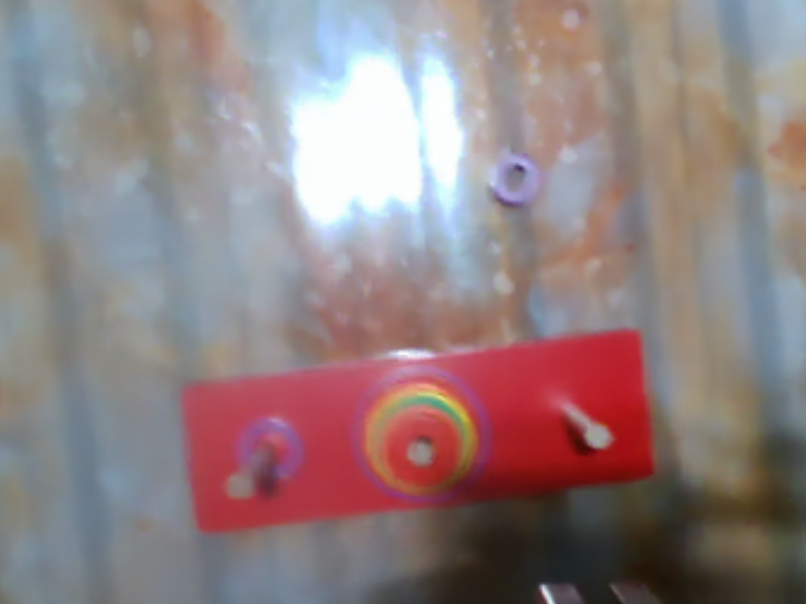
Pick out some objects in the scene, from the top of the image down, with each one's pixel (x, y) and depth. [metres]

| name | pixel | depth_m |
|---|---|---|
| purple ring | [512, 164] | 0.419 |
| yellow ring | [394, 401] | 0.387 |
| red peg board | [406, 432] | 0.375 |
| purple ring | [248, 442] | 0.418 |

